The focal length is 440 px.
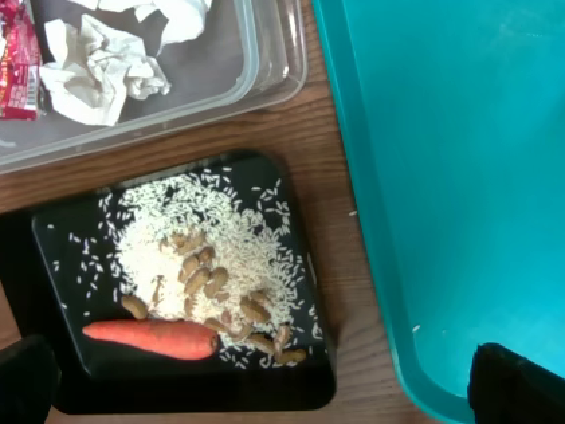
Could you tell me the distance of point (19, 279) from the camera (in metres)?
0.37

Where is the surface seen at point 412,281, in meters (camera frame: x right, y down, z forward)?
(0.088, 0.047, 0.300)

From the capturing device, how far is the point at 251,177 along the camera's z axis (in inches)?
12.31

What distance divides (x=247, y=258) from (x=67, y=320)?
0.662 ft

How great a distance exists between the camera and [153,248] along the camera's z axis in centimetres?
35.0

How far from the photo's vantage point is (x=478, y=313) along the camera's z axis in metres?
0.29

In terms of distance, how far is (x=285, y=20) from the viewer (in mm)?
279

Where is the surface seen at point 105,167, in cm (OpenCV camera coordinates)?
(-14.6, -3.7, 35.2)

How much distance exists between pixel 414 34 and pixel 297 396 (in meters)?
0.26

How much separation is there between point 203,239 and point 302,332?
10.3 centimetres

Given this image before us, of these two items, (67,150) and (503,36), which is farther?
(67,150)

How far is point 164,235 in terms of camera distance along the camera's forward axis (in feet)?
1.13

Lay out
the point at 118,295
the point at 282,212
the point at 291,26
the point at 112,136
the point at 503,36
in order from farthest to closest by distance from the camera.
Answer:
the point at 118,295 → the point at 112,136 → the point at 282,212 → the point at 291,26 → the point at 503,36

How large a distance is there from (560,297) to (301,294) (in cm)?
16.6

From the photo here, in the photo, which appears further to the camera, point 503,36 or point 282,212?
point 282,212

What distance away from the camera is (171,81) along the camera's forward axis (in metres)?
0.31

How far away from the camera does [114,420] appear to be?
42.3 cm

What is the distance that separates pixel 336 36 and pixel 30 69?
0.23 m

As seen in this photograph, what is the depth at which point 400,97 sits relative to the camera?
272 mm

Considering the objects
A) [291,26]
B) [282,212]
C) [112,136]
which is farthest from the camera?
[112,136]

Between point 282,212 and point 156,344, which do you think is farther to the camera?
point 156,344

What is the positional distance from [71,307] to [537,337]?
0.38 metres

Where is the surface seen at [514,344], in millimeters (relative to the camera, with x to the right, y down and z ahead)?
(152, 86, 291)
